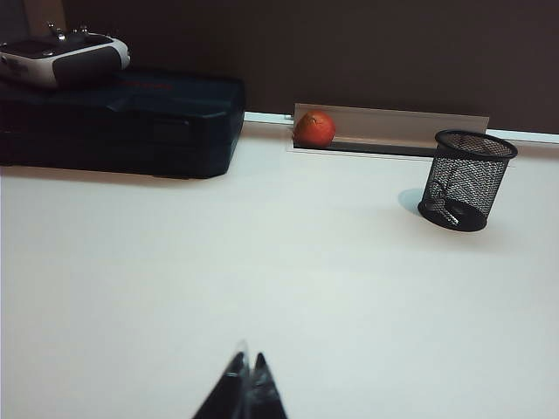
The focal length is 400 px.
Query: How far are the tips of the gripper jaws from the black basket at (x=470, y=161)? Roughly is fine.
Result: The gap is 417 millimeters.
